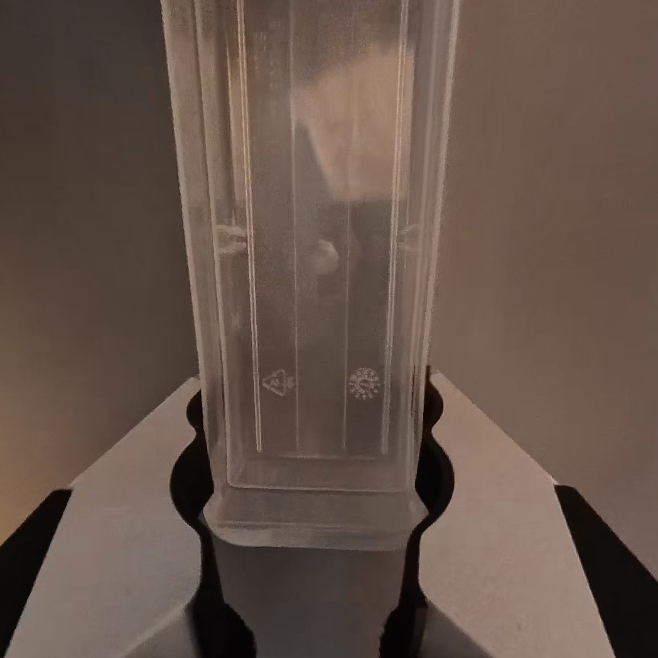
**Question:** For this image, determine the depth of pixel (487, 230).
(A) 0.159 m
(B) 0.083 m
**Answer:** A

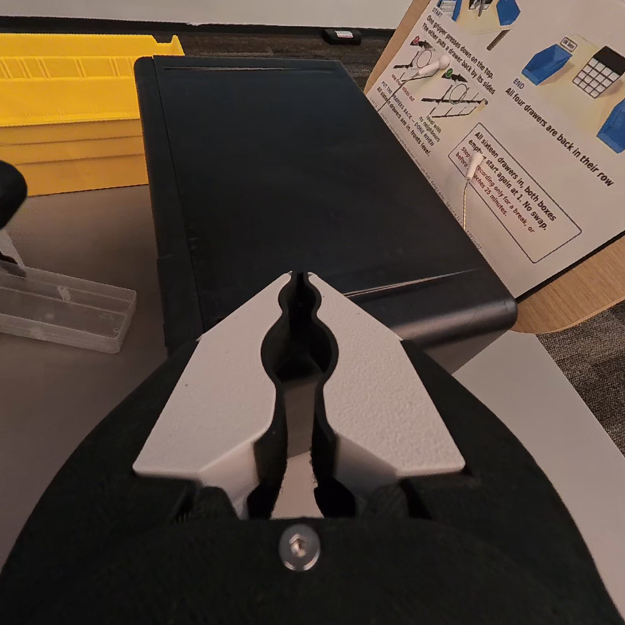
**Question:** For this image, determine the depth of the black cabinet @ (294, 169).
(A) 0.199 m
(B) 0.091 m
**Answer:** A

